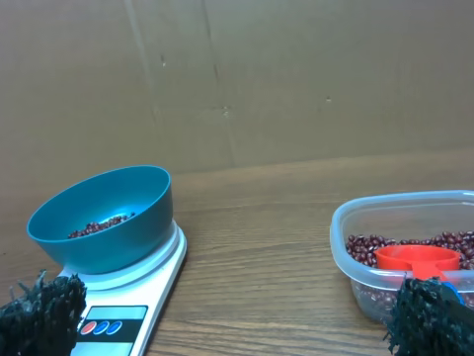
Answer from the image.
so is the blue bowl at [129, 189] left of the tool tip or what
Yes
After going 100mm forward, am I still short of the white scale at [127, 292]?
Yes
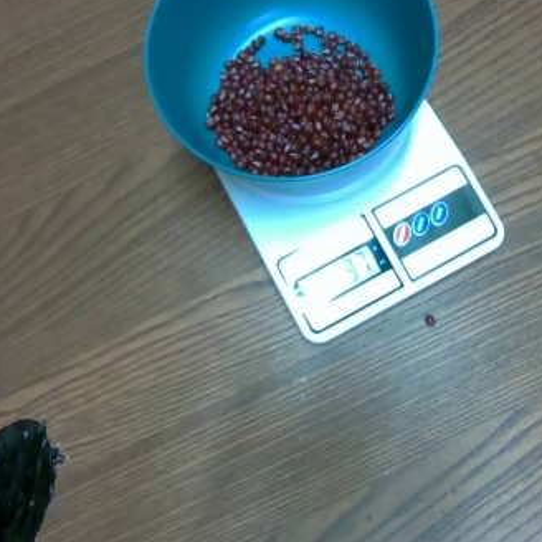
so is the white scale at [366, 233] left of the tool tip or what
No
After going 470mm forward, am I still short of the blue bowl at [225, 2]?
No
